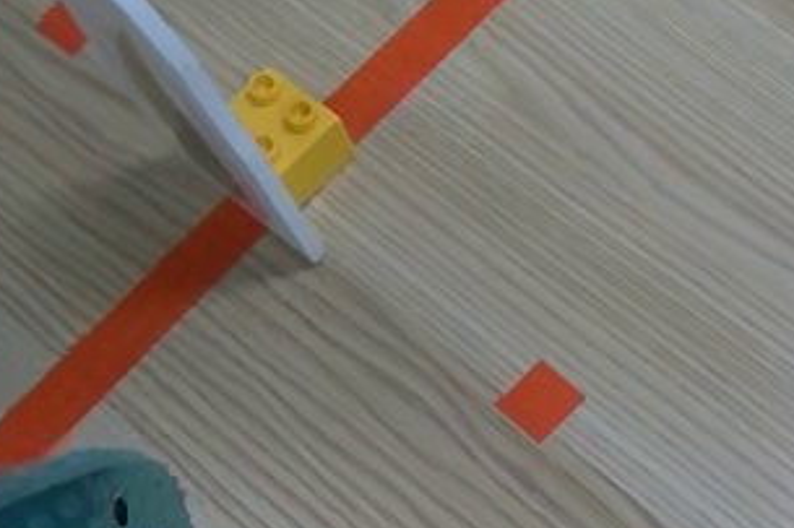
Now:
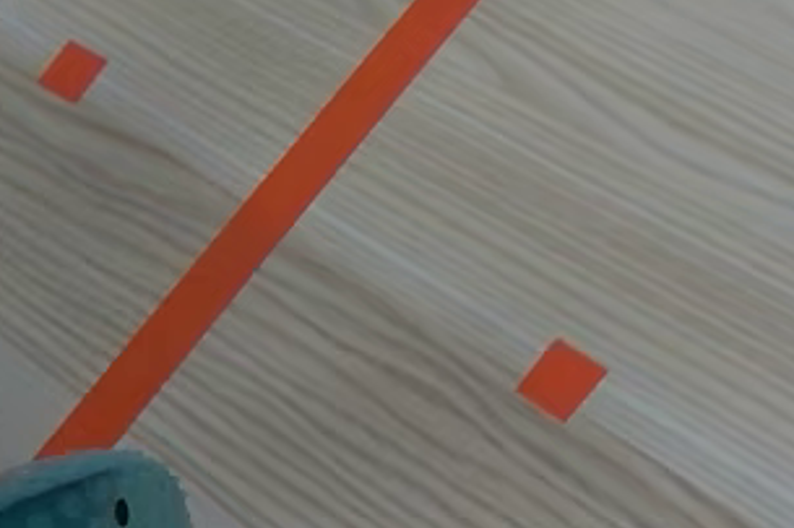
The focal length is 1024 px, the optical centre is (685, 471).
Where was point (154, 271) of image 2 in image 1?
[142, 238]
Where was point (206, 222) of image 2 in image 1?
[199, 195]
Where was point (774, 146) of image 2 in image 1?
[766, 199]
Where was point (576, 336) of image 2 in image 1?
[558, 360]
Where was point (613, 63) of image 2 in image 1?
[620, 94]
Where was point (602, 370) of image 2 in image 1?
[580, 397]
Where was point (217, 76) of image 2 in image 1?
[223, 49]
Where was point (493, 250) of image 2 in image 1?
[485, 265]
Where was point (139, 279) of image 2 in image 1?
[125, 244]
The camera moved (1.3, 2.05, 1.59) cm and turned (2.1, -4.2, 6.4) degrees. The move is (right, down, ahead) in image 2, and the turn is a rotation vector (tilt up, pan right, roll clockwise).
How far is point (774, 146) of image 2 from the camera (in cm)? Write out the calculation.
Match in image 1: (766, 199)
Lens distortion: small
Without the rotation = (766, 199) rotated by (-2.1, 4.2, -6.4) degrees = (812, 225)
Shift in y = 225 − 146 = 79 px
Pixels from centre = 225 − 471 = -246 px
Depth = (focal length × move down − pixels from centre × move ahead) ÷ shift = (1024 × 2.05 − (-246) × 1.59) ÷ 79 = (2099.2 − (-391.14)) ÷ 79 = 2490.34 ÷ 79 = 31.5 cm
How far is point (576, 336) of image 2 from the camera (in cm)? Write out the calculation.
Match in image 1: (558, 360)
Lens distortion: small
Without the rotation = (558, 360) rotated by (-2.1, 4.2, -6.4) degrees = (624, 409)
Shift in y = 409 − 336 = 73 px
Pixels from centre = 409 − 471 = -62 px
Depth = (focal length × move down − pixels from centre × move ahead) ÷ shift = (1024 × 2.05 − (-62) × 1.59) ÷ 73 = (2099.2 − (-98.58)) ÷ 73 = 2197.78 ÷ 73 = 30.1 cm
